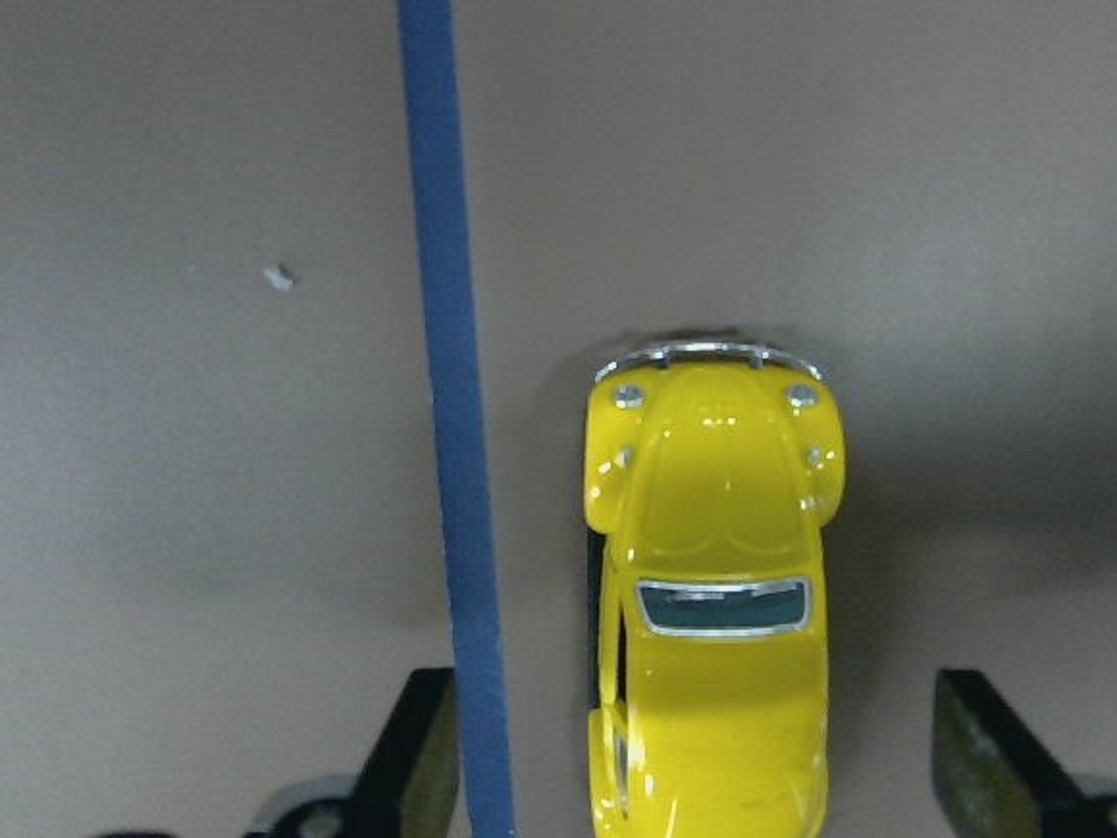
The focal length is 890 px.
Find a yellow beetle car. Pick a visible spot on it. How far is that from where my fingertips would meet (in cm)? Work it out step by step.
Where the fingertips would meet: at (690, 699), depth ≈ 16.0 cm
Yellow beetle car: at (713, 492), depth ≈ 15.4 cm
Forward = object depth − fingertip depth = 15.4 − 16.0 = -0.6 cm
Right of the fingertips ≈ 0.3 cm
Down from the fingertips ≈ -3.8 cm
Total distance = √(forward² + right² + down²) = √((-0.6)² + 0.3² + (-3.8)²) = 3.9 cm
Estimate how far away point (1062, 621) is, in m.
0.190
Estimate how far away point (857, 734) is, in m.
0.193
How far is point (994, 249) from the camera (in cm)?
17.6
